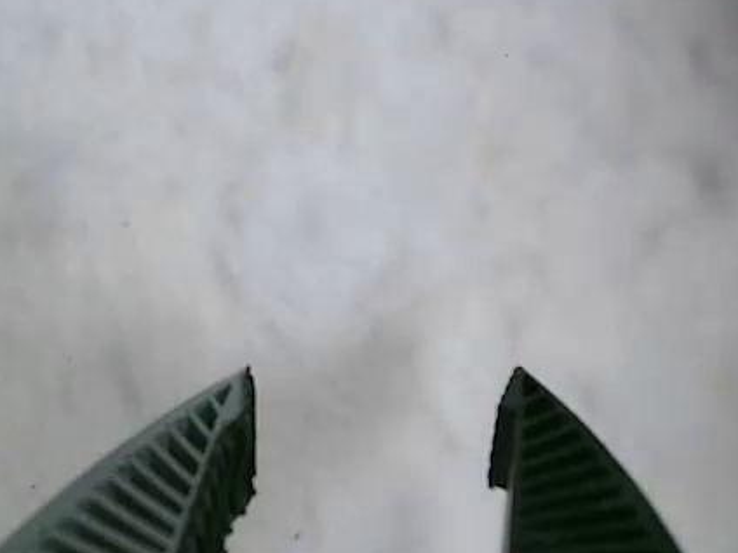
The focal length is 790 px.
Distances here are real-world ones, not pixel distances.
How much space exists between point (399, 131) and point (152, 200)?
0.05 meters

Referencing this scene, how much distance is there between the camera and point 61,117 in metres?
0.14

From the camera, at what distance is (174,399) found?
0.460 ft

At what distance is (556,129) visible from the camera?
0.450ft

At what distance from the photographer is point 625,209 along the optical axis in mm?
136

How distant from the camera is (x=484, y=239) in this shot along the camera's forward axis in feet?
0.45

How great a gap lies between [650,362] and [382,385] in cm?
4.3

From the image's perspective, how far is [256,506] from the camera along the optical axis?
138mm

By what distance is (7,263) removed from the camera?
0.14 m

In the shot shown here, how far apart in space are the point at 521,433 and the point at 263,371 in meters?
0.05

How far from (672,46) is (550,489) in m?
0.08

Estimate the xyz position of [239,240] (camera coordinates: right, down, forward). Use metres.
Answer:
(-0.023, -0.006, 0.141)

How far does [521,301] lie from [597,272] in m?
0.01

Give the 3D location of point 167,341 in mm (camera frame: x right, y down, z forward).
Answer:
(-36, 12, 141)

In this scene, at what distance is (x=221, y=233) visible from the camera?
0.14m

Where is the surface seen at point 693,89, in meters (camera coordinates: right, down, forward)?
(0.053, -0.031, 0.136)

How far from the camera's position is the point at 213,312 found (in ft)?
0.46

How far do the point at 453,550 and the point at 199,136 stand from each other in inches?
3.30
